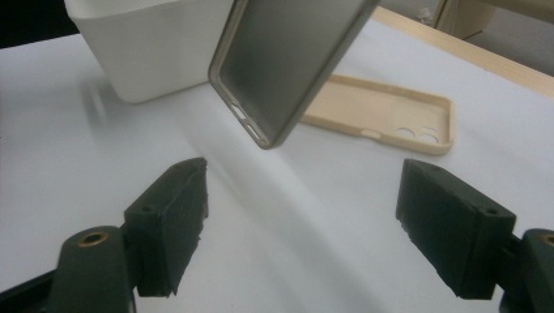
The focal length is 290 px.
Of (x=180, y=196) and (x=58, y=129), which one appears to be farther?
(x=58, y=129)

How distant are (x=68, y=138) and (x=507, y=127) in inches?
16.61

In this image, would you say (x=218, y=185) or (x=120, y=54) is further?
(x=120, y=54)

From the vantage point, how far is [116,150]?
25.7 cm

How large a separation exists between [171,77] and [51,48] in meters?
0.220

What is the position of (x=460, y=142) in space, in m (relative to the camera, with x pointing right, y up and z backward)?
(0.171, 0.013, -0.261)

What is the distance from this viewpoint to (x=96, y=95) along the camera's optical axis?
1.020 ft

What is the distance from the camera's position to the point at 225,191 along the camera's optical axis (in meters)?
0.228

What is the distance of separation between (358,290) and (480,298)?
117 mm

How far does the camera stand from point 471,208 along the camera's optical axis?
0.068 meters

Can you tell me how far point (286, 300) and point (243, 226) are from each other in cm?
5.9

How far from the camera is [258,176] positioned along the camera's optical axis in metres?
0.237

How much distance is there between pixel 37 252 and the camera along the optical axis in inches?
7.66

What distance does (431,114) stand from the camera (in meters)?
0.288

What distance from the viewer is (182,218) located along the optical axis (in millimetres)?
77

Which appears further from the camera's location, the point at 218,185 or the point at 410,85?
the point at 410,85

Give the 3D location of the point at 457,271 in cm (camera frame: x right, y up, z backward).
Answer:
(4.6, -2.9, -7.2)
